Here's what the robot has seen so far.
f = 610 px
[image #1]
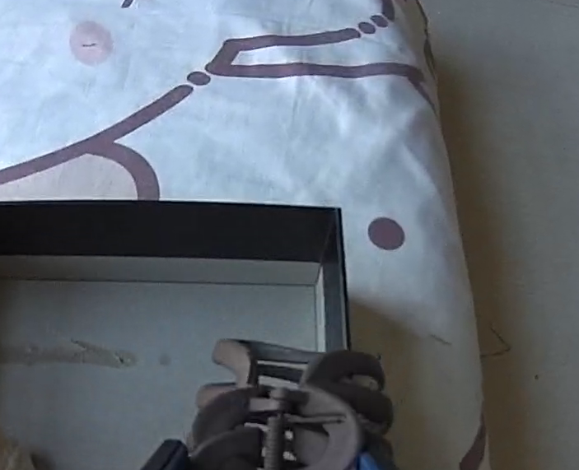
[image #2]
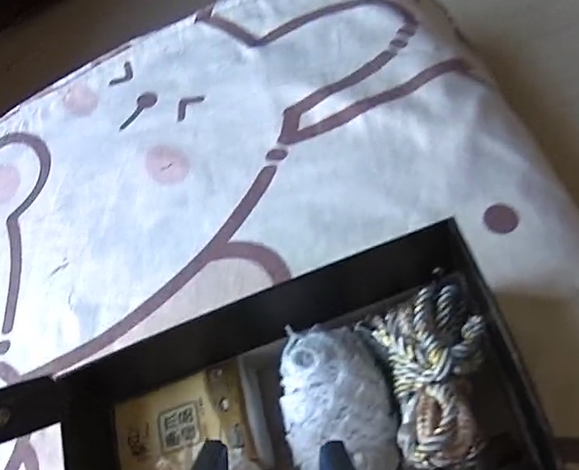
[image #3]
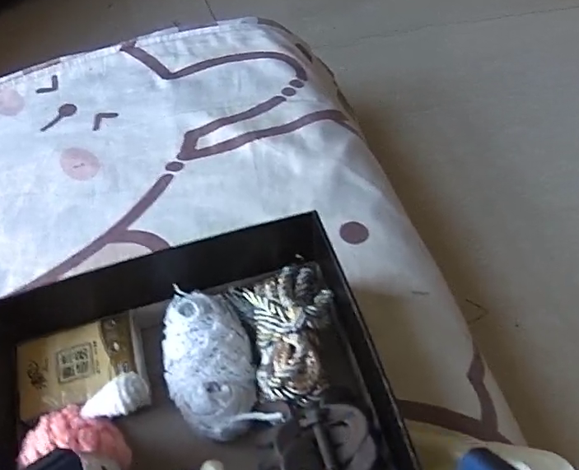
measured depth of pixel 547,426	48.2 cm
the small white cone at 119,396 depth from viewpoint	27.0 cm
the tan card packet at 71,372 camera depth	32.2 cm
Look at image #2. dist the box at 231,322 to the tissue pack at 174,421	6.0 cm
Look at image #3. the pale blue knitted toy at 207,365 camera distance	30.8 cm
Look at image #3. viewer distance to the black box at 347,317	31.2 cm
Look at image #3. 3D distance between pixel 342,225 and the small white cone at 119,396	20.3 cm
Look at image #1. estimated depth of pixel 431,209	33.3 cm
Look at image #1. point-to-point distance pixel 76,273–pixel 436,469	19.3 cm
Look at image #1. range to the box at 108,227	24.8 cm
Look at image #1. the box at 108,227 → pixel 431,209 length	17.6 cm
